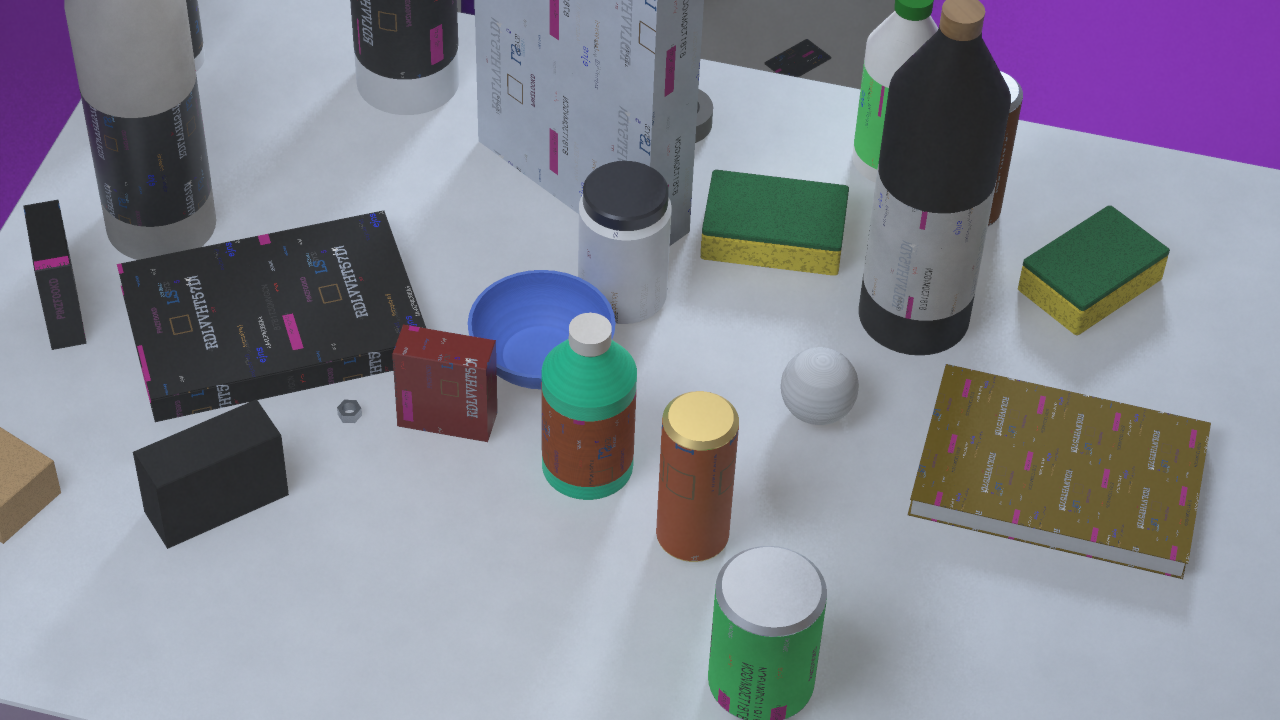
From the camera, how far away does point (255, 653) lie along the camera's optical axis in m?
1.717

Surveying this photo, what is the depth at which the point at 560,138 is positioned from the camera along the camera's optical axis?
1.972 metres

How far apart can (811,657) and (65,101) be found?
211.7 cm

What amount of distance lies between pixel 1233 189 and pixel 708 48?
1.602 m

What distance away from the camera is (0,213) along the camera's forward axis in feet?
10.899

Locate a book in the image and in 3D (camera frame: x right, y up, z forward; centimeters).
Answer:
(1062, 471), at (31.1, -8.2, 182.3)

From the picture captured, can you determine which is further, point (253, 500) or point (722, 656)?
point (253, 500)

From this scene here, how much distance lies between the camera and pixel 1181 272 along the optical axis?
6.530ft

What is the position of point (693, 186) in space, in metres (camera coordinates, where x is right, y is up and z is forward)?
(0.044, 0.143, 2.041)

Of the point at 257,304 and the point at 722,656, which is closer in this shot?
the point at 722,656

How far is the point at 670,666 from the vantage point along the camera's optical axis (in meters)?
1.720

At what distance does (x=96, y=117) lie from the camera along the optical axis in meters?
1.862

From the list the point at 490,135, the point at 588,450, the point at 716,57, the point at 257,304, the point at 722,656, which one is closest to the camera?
the point at 722,656

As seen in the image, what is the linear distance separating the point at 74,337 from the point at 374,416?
0.243 m

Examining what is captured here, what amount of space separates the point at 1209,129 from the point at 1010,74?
29.3cm

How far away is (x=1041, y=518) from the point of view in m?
1.792

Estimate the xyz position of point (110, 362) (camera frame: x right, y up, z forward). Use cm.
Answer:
(-40.5, -0.2, 189.3)

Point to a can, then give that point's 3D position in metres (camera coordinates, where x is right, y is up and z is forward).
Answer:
(766, 633), at (0.082, -0.178, 1.610)

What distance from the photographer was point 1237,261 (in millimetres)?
2000
